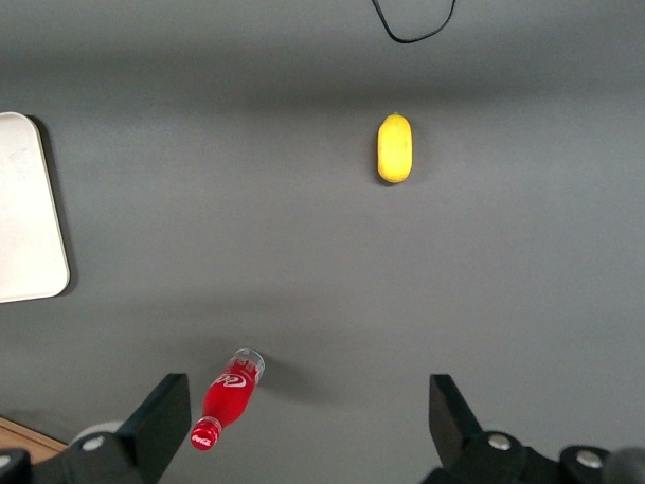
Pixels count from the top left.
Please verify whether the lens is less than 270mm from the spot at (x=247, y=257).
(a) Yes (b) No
b
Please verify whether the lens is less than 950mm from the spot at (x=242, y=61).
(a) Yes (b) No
a
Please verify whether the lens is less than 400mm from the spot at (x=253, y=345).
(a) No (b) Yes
a
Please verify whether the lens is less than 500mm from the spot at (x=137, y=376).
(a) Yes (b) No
b
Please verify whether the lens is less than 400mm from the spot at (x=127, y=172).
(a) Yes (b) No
b
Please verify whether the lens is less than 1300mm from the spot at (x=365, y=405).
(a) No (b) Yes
b
